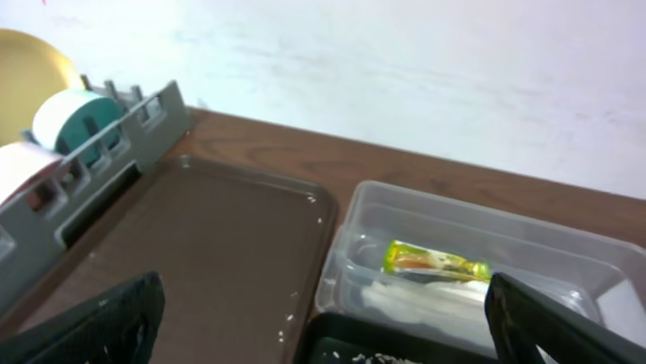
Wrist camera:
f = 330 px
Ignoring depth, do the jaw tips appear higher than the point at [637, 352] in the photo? Yes.
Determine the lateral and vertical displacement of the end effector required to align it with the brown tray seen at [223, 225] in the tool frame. The gripper should go 13.7cm to the left and 17.6cm down.
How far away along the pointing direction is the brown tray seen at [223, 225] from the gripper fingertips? About 31.7cm along the axis.
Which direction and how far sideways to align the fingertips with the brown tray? 13.7cm to the left, roughly.
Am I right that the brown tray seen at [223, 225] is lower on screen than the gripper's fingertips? No.
